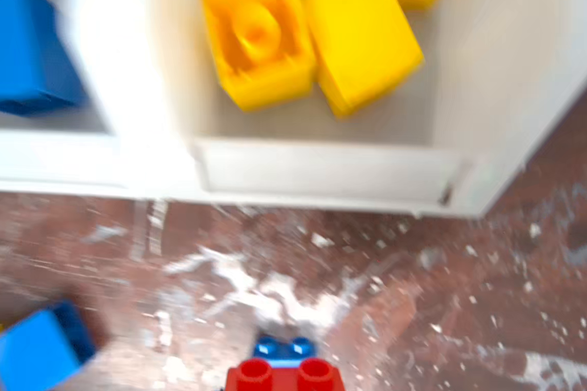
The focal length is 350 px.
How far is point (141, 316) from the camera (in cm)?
17.4
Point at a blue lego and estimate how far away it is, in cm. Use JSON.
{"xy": [34, 355], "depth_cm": 16.2}
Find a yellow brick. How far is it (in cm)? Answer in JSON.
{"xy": [369, 52], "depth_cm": 12.6}
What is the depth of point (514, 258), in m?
0.162
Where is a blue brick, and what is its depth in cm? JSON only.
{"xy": [17, 73], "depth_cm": 13.3}
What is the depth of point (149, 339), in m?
0.174
